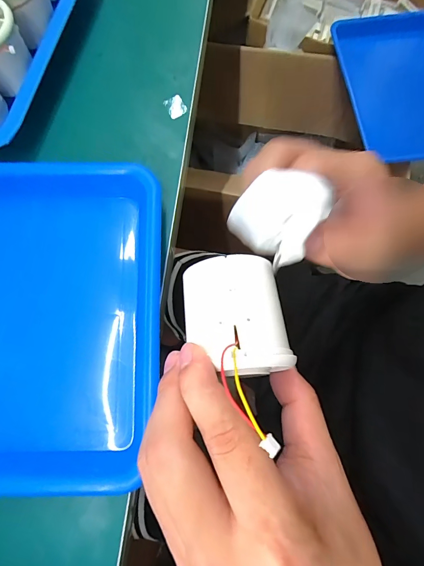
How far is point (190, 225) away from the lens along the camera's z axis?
668mm

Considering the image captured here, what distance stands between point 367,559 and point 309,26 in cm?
89.6

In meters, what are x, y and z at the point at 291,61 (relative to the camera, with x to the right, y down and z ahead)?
(0.171, -0.480, 0.684)

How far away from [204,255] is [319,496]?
396mm

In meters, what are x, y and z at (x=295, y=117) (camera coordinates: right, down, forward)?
(0.202, -0.408, 0.782)

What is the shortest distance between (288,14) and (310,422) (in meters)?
0.824

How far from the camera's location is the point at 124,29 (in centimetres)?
35.2

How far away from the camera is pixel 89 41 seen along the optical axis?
1.128 feet

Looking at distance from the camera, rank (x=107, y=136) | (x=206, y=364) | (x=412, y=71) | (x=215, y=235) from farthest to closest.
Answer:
(x=412, y=71)
(x=215, y=235)
(x=107, y=136)
(x=206, y=364)

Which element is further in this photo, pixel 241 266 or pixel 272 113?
pixel 272 113

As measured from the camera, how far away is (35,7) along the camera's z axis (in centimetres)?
27.0

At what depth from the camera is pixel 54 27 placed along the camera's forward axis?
292 millimetres

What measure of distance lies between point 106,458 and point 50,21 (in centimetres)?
40.1

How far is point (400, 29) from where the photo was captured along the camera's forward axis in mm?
688

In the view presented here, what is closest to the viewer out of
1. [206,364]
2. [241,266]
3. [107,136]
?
[206,364]

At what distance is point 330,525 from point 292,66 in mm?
808

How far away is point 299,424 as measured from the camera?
16.5 cm

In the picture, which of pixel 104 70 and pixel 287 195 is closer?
pixel 287 195

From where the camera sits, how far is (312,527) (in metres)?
0.122

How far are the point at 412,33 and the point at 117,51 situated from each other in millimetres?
699

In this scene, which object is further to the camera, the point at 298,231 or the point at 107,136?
the point at 107,136

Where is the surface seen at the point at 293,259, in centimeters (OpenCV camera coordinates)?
(4.1, -1.2, 16.4)

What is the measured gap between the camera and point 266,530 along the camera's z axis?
0.114 metres
